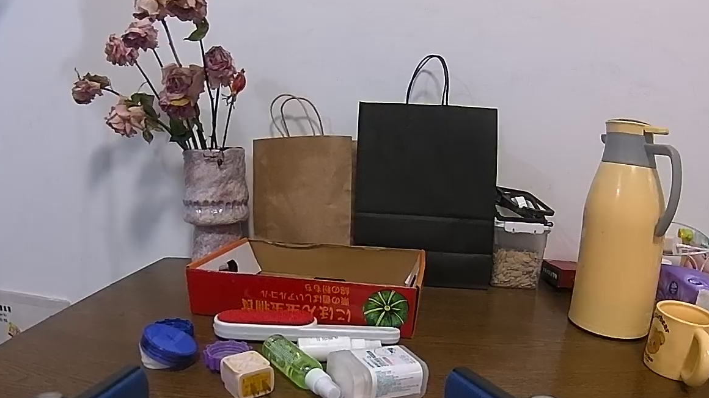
1. To check whether a tray fits between them, you run a ruler from the yellow mug toward the blue-lidded white jar. Which way in the picture does it point, right or left?
left
2. When sorting by increasing size, is it an error if the yellow thermos comes later than the blue-lidded white jar?
no
3. Would the test x < width / 2 evaluate to true for the cream plug adapter?
yes
4. Packing a shelf left to right in the order shown in the photo, does the green spray bottle located at column 300, row 365 go in after or before the yellow mug?
before
5. In an upside-down mirrored copy of this picture, flipped only top to bottom, which half holds the yellow thermos: left or right?
right
6. If a sideways scanning beam hits the cream plug adapter after the yellow thermos, is it travelling toward the right or left?
left
